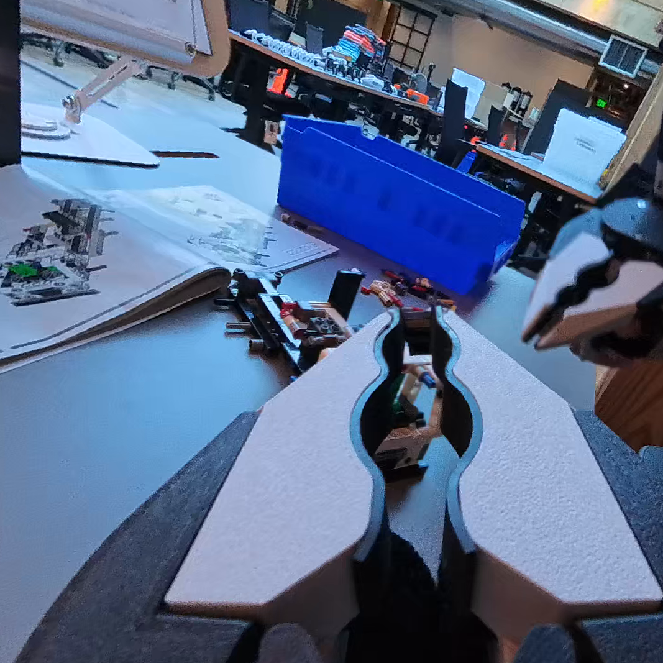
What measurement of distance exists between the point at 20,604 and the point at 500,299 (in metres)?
0.558

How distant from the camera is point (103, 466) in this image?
9.52 inches

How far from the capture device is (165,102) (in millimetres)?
4777

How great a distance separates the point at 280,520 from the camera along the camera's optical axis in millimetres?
75

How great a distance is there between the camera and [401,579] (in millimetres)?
205

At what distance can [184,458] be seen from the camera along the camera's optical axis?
0.257 metres

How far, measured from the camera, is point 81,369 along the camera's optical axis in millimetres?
297

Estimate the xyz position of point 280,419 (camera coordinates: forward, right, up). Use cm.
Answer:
(9.7, -0.8, -1.7)

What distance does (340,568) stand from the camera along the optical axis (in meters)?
0.067

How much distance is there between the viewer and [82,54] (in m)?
5.052

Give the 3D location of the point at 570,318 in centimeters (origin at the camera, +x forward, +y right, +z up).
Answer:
(26.5, 13.8, 0.7)

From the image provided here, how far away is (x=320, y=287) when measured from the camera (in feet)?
1.592

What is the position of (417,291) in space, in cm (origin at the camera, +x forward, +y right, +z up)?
(54.0, 9.9, 4.2)
